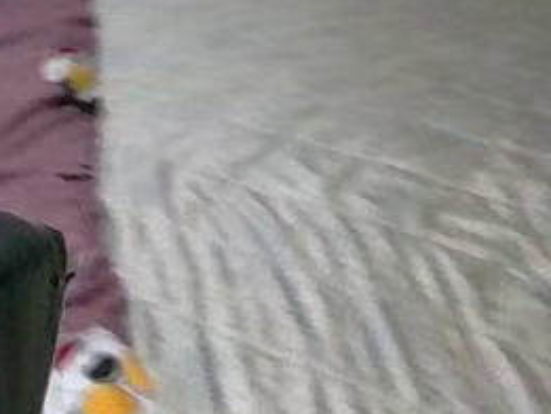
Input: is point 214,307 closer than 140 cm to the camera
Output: yes
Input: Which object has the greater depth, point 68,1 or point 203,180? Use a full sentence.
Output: Of the pair point 68,1 and point 203,180, the one farther out is point 68,1.
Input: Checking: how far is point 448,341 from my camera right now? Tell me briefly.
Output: Judging by eye, point 448,341 is 64.1 cm from the camera.
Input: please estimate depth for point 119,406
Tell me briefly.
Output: The distance from the camera to point 119,406 is 56.2 cm.
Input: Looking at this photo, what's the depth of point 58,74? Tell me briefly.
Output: The z-distance from the camera to point 58,74 is 89.7 cm.
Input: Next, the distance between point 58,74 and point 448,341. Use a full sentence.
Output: The real-world distance between point 58,74 and point 448,341 is approximately 49.9 cm.
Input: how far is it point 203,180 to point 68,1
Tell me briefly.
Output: The Euclidean distance from point 203,180 to point 68,1 measures 40.3 cm.
